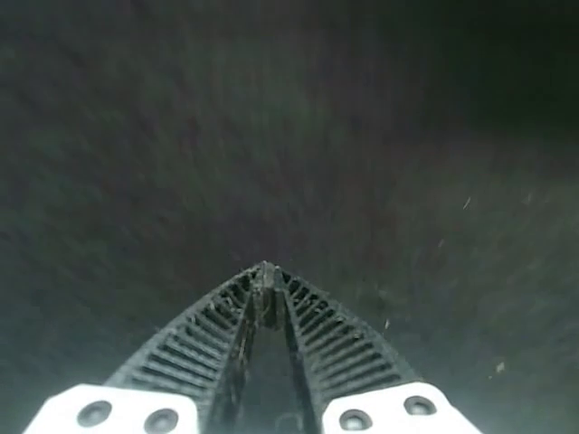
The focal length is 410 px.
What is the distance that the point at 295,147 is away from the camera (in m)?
0.17

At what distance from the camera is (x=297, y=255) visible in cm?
16.4

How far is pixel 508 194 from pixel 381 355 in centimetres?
10.7

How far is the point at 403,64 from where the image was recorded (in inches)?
7.01

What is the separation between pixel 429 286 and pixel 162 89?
0.458ft

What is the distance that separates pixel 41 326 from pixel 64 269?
2.4 cm

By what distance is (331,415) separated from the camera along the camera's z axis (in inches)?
2.90

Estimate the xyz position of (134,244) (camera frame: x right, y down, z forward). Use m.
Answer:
(-0.062, 0.014, 0.169)

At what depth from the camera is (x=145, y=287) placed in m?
0.17

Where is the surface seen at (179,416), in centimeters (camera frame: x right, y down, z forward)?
(-1.8, 3.6, 7.2)

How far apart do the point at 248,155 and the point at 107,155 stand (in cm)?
6.1

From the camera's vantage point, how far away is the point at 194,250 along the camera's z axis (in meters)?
0.17

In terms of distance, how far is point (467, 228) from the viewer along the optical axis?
16.3cm

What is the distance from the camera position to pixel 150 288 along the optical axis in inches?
6.49

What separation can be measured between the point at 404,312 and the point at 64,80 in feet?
0.58

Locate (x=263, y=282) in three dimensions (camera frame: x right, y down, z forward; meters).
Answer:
(-0.006, 0.021, 0.123)

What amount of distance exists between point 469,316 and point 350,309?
45 millimetres

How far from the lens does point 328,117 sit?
17.5cm
